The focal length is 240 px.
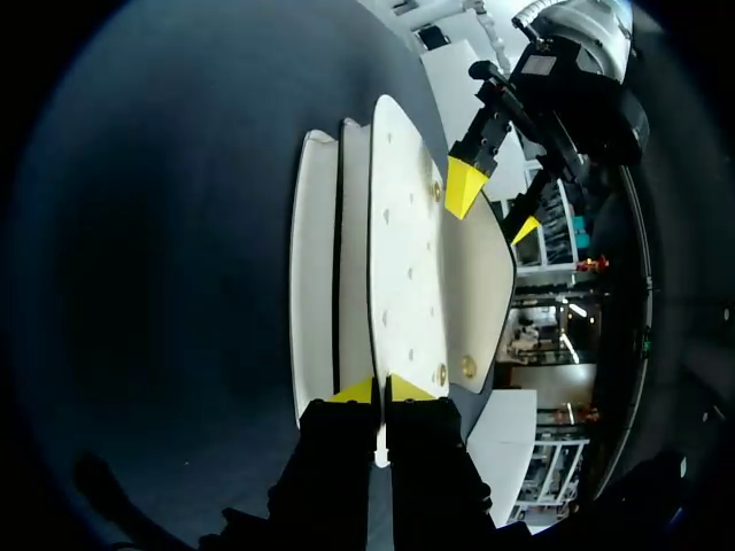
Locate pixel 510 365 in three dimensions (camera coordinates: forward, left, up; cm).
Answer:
(342.8, -214.3, -133.0)

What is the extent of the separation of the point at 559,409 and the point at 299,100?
128.55 inches

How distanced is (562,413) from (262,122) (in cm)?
315.9

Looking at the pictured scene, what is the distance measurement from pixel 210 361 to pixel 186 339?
1.5 cm

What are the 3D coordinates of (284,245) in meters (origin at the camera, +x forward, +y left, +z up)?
(0.125, 0.052, 0.022)

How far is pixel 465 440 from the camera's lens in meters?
0.398

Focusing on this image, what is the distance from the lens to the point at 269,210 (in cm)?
11.7

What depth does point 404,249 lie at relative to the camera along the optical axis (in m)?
0.131

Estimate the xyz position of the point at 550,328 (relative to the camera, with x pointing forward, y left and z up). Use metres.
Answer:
(3.099, -2.684, -0.695)

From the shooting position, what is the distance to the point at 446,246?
0.192m

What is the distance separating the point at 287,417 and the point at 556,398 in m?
4.293

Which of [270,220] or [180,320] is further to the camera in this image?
[270,220]

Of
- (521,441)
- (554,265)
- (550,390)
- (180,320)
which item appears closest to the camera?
(180,320)

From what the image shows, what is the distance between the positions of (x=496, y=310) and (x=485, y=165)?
0.106m

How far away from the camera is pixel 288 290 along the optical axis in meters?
0.126

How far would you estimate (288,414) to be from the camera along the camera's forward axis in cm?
11.5

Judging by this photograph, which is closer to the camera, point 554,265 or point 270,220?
point 270,220

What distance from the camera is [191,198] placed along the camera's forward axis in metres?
0.080

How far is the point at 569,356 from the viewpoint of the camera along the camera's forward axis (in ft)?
9.176

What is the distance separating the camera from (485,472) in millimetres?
364

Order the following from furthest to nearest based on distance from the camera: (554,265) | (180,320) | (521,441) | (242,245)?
1. (554,265)
2. (521,441)
3. (242,245)
4. (180,320)

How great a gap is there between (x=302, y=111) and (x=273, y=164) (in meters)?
0.056

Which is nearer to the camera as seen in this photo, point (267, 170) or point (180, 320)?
point (180, 320)
